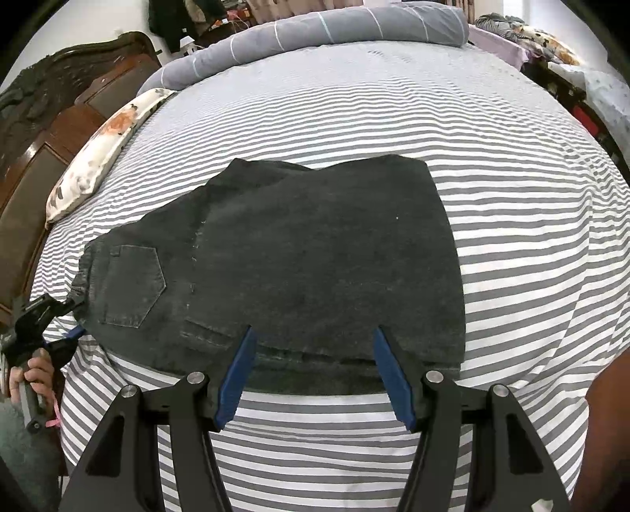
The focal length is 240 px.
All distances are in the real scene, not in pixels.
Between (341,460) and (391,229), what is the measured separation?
21.4 cm

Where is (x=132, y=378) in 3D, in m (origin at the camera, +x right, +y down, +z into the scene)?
(-0.220, 0.135, 0.206)

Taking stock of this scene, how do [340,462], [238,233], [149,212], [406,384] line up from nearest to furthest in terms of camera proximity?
[406,384] → [340,462] → [238,233] → [149,212]

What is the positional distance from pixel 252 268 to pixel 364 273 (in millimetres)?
109

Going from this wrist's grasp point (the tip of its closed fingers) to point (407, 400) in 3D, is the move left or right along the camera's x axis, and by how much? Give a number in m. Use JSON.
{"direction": "right", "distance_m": 0.030}

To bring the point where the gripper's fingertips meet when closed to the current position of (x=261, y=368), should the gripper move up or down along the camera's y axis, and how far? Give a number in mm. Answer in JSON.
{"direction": "down", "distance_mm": 54}

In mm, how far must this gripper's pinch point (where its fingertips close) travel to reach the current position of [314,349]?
74

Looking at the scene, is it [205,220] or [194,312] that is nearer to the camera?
[194,312]

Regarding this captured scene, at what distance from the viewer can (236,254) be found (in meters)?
0.250

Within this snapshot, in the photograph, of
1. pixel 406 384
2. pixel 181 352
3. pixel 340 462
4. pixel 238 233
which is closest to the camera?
pixel 406 384

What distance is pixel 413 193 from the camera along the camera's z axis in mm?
235

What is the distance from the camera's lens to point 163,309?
23.8 centimetres

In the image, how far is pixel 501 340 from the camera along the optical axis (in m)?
0.160

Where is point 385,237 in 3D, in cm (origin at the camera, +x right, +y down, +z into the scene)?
(6.6, -2.7, 22.0)

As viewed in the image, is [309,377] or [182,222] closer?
[309,377]

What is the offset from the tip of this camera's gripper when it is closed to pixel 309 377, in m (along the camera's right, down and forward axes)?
(-0.006, 0.056, 0.057)

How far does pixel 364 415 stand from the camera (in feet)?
0.553

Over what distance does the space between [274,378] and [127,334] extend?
0.217 metres

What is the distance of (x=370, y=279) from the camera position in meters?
0.208

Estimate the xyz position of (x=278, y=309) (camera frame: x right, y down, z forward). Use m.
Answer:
(-0.033, 0.039, 0.215)

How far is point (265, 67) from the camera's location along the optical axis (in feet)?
1.946

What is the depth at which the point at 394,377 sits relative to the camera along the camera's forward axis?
0.084 metres

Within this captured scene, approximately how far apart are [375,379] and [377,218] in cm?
14.8

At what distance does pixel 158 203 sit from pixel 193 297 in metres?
0.207

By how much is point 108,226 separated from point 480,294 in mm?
597

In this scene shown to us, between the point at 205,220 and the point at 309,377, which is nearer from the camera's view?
the point at 309,377

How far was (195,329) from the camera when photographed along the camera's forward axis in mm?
223
